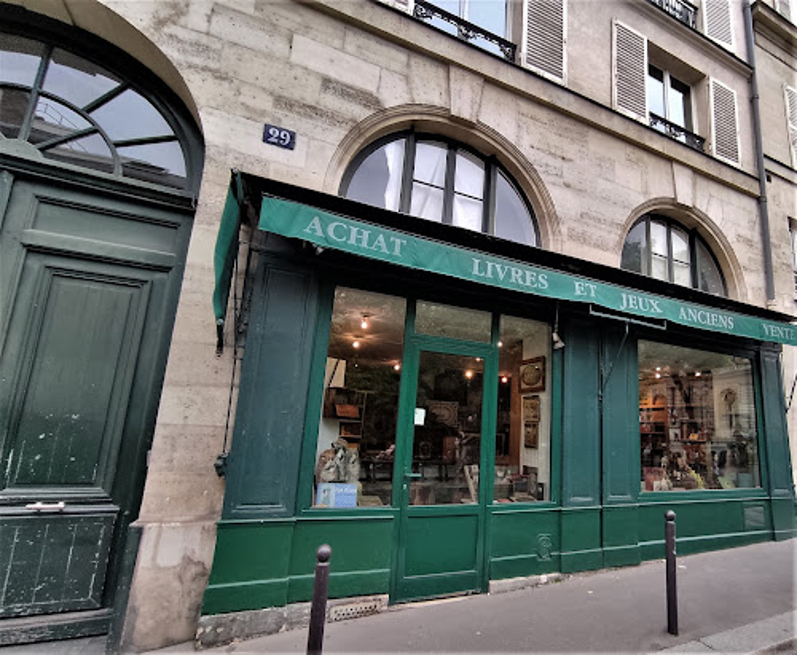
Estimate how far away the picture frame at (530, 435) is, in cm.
525.4
